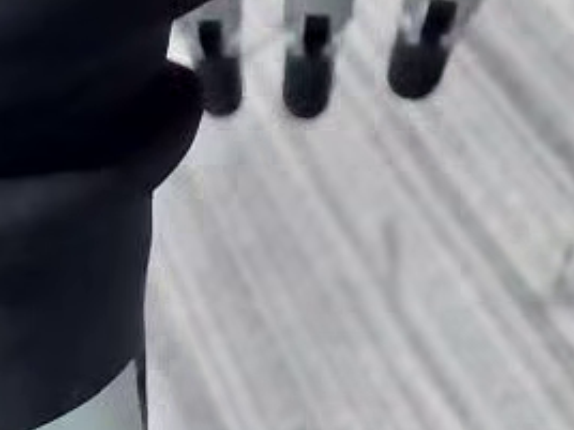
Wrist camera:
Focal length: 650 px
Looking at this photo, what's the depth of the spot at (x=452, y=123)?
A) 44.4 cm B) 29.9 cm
A) 44.4 cm
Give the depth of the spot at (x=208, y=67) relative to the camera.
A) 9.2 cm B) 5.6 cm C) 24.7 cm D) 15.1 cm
D) 15.1 cm
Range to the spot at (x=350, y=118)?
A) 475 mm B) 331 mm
A) 475 mm
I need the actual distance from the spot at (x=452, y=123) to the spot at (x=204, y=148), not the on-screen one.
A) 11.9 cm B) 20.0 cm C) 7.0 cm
B) 20.0 cm
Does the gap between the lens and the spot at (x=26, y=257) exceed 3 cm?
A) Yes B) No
A) Yes
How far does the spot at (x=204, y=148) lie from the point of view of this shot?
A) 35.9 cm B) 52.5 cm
B) 52.5 cm
